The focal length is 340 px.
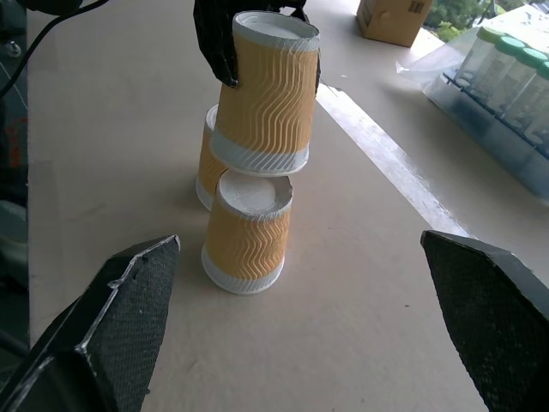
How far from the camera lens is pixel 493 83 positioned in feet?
1.440

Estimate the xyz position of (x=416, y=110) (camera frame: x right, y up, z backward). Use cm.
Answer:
(22.2, 14.5, -50.8)

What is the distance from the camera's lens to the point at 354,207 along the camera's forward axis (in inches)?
13.55

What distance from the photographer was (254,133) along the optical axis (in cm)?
20.6

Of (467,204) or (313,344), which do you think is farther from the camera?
(467,204)

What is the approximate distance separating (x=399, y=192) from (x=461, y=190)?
85 mm

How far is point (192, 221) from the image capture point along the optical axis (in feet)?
0.989

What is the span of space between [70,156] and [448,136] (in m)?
0.471

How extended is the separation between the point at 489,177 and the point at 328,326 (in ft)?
1.032

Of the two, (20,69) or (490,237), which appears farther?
(20,69)

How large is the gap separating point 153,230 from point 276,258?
0.111 meters

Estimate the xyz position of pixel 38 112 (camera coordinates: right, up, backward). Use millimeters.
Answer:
(-255, 103, -367)

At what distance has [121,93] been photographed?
41.4 centimetres

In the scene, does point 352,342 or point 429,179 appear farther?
point 429,179

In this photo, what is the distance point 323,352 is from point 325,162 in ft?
0.705

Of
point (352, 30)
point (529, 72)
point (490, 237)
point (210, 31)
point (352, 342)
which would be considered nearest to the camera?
point (210, 31)

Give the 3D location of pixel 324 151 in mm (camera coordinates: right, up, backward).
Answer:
(65, 65, -402)

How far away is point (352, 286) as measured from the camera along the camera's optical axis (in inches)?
11.08

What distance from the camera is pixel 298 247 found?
11.76 inches

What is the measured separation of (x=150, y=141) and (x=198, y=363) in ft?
0.787

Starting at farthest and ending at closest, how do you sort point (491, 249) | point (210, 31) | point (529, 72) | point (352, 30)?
point (352, 30) > point (529, 72) > point (210, 31) > point (491, 249)

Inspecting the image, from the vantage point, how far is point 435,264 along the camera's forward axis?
0.093 meters

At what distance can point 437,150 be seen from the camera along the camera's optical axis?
0.443 meters
